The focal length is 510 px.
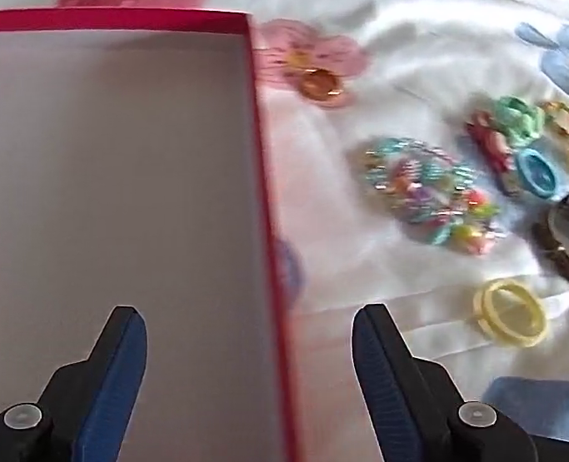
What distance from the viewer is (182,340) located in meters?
0.192

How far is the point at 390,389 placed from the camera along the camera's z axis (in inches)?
3.50

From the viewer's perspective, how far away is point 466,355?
0.703ft

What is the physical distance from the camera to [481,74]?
1.134 feet

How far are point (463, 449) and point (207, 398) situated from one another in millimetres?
125

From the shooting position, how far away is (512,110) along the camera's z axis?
32.7cm

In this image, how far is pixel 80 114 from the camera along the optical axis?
0.812ft

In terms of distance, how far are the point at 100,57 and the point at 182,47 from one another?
4.9cm

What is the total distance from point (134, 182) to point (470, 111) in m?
0.224

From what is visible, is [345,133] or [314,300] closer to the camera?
[314,300]

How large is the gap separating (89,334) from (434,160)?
0.680ft

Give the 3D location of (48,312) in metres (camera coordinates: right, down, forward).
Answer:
(-0.093, 0.034, 0.188)

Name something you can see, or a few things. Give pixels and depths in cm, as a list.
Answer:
- red box (269, 286): 19.7 cm

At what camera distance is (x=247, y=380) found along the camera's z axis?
0.610ft

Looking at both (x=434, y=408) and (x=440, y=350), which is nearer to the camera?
(x=434, y=408)

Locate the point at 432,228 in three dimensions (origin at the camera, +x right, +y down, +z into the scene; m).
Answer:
(0.076, -0.001, 0.257)

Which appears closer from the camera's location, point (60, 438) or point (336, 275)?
point (60, 438)

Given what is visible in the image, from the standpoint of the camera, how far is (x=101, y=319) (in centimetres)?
19.1
